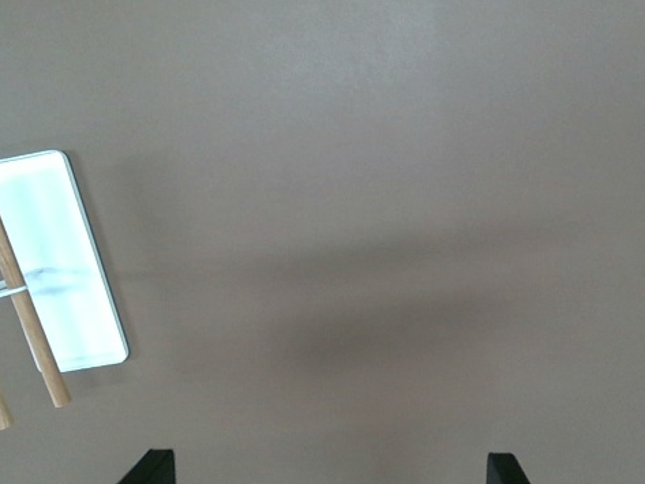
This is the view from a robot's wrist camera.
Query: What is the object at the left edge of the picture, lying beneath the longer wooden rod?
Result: A pale, glossy panel with rounded corners
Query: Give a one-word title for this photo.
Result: Surface
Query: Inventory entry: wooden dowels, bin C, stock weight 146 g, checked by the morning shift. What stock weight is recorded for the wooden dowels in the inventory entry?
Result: 146 g
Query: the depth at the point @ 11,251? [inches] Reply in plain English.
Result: Somewhere near 19.4 inches.
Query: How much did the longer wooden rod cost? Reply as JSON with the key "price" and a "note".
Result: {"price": null, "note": "The photo can't show what the rod cost."}
